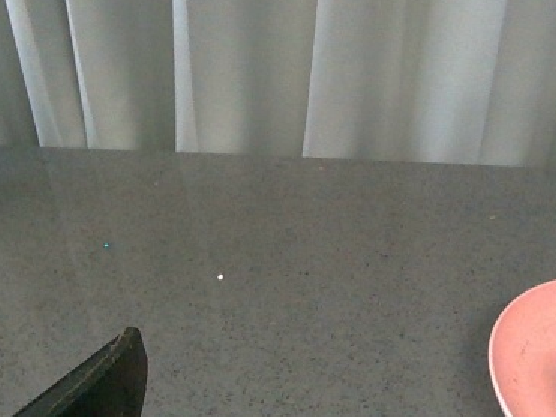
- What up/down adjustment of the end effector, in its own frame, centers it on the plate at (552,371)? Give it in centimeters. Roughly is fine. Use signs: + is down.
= 23
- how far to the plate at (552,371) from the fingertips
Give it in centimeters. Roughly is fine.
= 37
